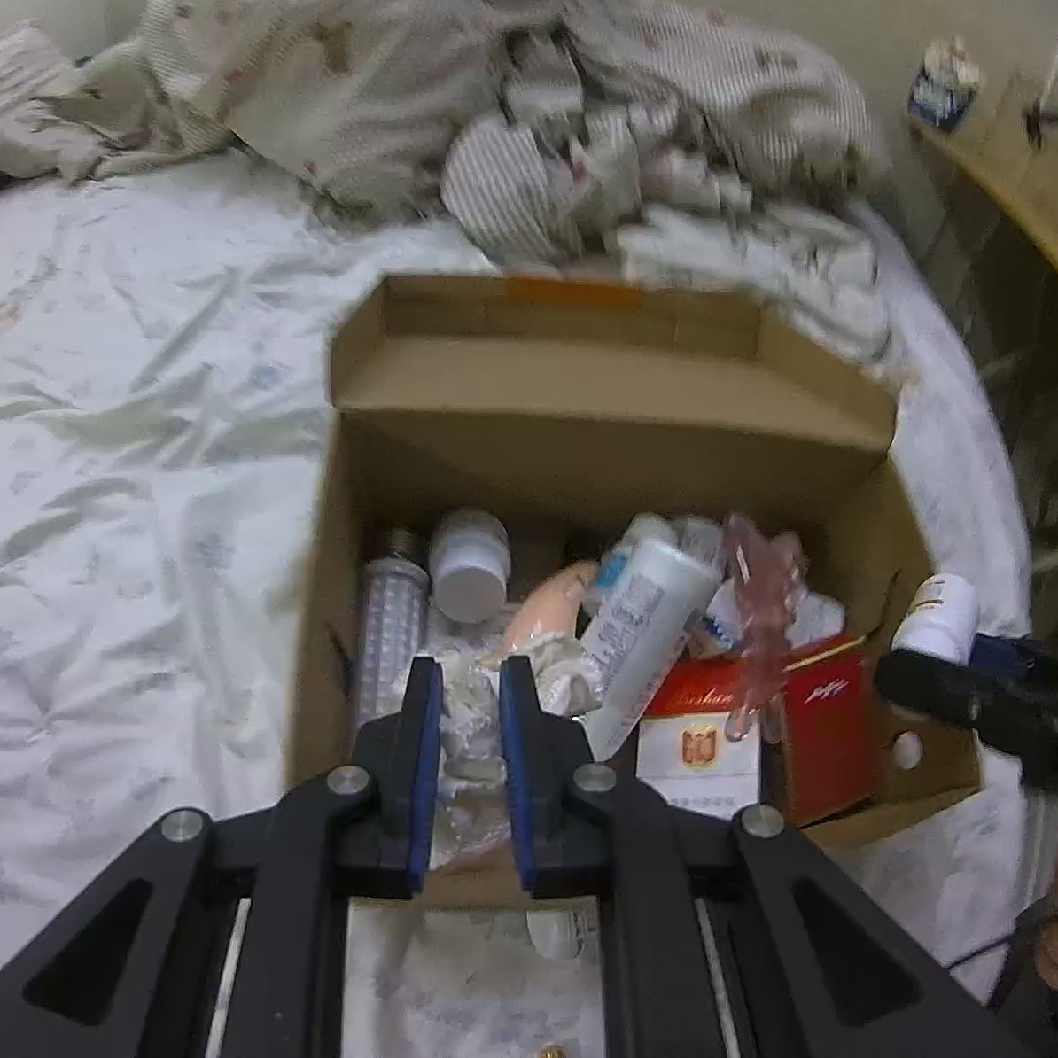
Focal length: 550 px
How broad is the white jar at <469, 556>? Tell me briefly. My estimate is 1.4 in.
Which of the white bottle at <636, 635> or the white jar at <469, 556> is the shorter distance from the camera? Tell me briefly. The white bottle, I think.
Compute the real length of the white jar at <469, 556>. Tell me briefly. Best guess, 2.2 in.
